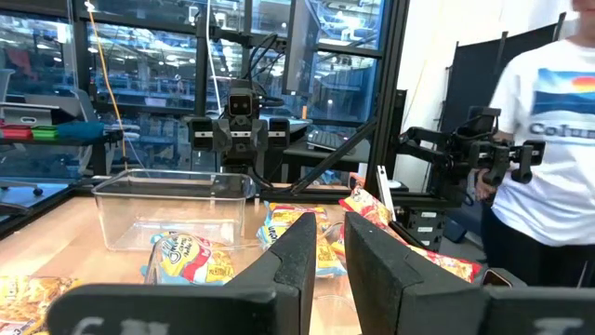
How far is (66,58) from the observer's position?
2356mm

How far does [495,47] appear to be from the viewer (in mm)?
1936

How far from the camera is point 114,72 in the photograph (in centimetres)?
248.1

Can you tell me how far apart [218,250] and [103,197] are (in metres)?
0.197

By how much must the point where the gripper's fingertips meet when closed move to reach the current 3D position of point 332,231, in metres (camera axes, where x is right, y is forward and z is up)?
(0.050, 0.458, -0.095)

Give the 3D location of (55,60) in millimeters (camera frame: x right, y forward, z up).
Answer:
(-1924, 2338, 868)

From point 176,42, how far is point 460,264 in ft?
9.058

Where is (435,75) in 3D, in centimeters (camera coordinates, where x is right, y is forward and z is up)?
(107.4, 237.5, 75.1)

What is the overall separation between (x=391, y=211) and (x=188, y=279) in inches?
20.37

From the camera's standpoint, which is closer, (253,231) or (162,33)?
(253,231)

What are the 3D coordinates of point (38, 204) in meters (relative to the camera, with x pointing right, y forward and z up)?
(-0.517, 0.587, -0.066)

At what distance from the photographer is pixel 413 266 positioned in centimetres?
6.6

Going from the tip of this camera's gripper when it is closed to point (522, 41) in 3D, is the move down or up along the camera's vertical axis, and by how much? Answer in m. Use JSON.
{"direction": "up", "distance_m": 0.804}

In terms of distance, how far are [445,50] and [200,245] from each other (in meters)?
2.511

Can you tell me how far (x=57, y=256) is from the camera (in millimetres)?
436

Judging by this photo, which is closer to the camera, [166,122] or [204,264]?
[204,264]

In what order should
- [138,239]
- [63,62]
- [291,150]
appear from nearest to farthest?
[138,239] < [291,150] < [63,62]

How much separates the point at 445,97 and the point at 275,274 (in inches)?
105.33

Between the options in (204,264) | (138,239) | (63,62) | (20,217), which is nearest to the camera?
(204,264)

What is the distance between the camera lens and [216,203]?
0.497 m

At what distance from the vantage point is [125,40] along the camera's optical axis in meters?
2.454

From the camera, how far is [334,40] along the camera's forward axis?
106.15 inches

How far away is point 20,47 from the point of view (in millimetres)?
2268

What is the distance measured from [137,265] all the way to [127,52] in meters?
2.613

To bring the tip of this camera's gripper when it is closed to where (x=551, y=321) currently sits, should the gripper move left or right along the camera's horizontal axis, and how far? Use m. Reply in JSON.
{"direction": "right", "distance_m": 0.020}

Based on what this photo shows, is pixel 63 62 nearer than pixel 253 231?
No

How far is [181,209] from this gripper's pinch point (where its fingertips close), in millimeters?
433
